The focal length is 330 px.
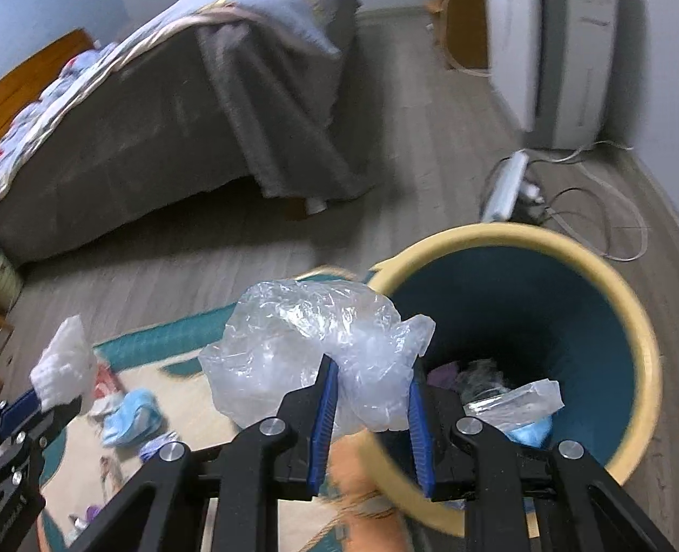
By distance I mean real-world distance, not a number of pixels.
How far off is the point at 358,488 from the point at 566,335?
0.26 m

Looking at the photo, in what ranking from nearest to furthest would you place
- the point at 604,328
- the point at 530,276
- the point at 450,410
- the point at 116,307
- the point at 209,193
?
1. the point at 450,410
2. the point at 604,328
3. the point at 530,276
4. the point at 116,307
5. the point at 209,193

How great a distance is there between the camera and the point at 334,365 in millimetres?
112

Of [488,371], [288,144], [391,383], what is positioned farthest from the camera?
[288,144]

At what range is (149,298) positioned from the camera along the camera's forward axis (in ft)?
2.40

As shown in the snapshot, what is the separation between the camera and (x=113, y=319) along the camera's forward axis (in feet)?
2.39

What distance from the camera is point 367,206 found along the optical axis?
721 mm

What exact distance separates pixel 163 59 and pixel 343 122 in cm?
63.3

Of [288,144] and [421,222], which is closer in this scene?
[288,144]

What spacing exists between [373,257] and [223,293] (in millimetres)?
320

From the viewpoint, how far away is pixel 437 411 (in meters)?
0.08

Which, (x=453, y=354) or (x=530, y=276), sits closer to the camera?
(x=530, y=276)

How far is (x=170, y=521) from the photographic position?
47mm

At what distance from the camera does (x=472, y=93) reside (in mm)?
961

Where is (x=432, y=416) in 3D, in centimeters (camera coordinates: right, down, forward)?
(2.4, 3.7, 8.1)

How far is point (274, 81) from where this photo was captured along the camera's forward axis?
0.49 m

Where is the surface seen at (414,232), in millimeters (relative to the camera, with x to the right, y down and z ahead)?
(147, -88, 646)

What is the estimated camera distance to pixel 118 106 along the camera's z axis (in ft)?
1.76

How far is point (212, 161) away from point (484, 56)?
1.14 metres

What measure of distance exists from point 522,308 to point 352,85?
1.19m

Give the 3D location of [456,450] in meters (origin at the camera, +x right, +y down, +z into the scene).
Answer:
(0.027, 0.042, 0.068)

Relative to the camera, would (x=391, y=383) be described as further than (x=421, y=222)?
No

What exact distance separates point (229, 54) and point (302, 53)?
5.67 inches
